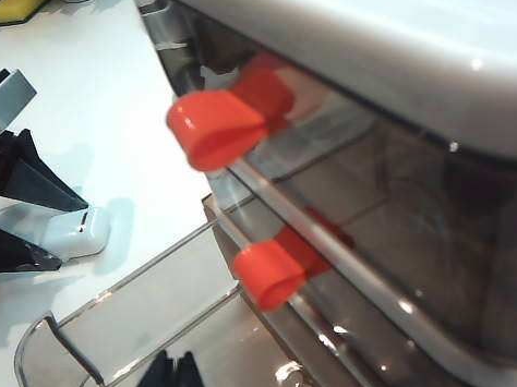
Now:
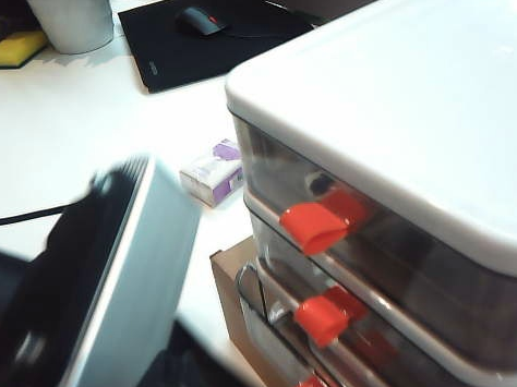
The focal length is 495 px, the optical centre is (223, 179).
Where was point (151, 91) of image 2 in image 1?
hidden
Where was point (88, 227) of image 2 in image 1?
moved
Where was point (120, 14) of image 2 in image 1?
out of view
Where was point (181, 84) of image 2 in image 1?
hidden
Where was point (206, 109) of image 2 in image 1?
hidden
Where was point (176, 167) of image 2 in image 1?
hidden
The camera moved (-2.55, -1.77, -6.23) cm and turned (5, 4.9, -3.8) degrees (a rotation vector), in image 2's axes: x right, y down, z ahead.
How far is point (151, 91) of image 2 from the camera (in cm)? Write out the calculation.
Same point in image 1: hidden, so can't triangulate
Depth by eye ≈ 75.7 cm
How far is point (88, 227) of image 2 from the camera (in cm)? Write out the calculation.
Same point in image 1: it moved, so can't triangulate
Depth by eye ≈ 13.3 cm
